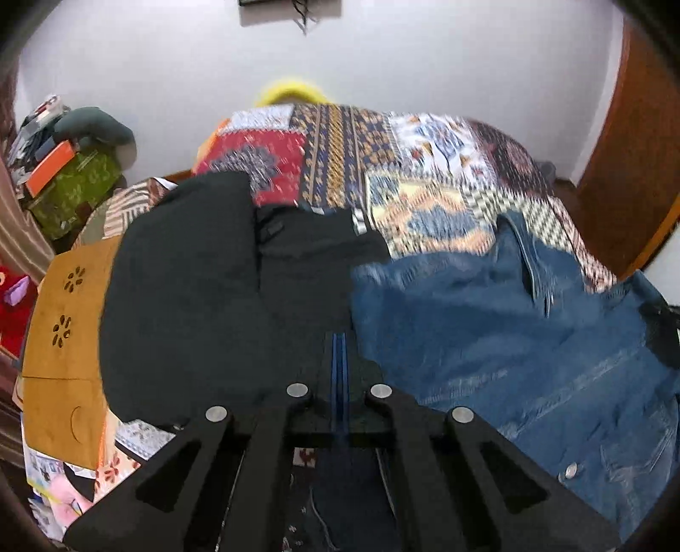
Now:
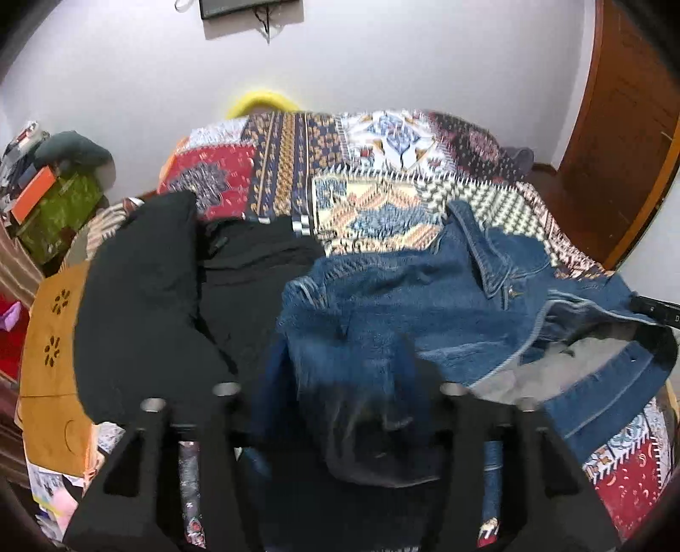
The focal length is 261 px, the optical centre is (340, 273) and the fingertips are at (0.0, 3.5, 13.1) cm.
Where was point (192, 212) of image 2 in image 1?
[249, 194]
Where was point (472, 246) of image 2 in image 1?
[526, 255]
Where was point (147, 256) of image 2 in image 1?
[201, 238]
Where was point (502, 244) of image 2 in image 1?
[543, 255]
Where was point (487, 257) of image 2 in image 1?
[536, 267]
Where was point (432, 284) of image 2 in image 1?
[492, 287]
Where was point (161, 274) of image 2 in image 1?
[217, 259]
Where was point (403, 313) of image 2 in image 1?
[471, 312]
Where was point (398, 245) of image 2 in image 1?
[460, 248]
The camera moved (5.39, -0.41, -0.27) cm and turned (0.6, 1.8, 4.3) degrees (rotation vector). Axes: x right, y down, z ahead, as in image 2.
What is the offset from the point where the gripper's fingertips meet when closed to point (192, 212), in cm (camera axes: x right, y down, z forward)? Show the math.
In image 1: (249, 194)
Lens distortion: too large to triangulate
Depth ≈ 24.7 cm
Right of the camera ≈ -16.2 cm
Down from the camera ≈ -6.7 cm
Offset = (right, down, depth) - fingertips = (-16.2, -6.7, 24.7) - (0.0, 3.5, 13.1) = (-16.2, -10.2, 11.6) cm
Would the fingertips close on that exact spot? no
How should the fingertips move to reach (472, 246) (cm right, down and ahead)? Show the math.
In image 1: (526, 255)
Lens distortion: too large to triangulate
Depth ≈ 22.7 cm
Right of the camera ≈ 12.7 cm
Down from the camera ≈ -2.6 cm
Offset = (right, down, depth) - fingertips = (12.7, -2.6, 22.7) - (0.0, 3.5, 13.1) = (12.7, -6.1, 9.6) cm
Would the fingertips close on that exact spot? no
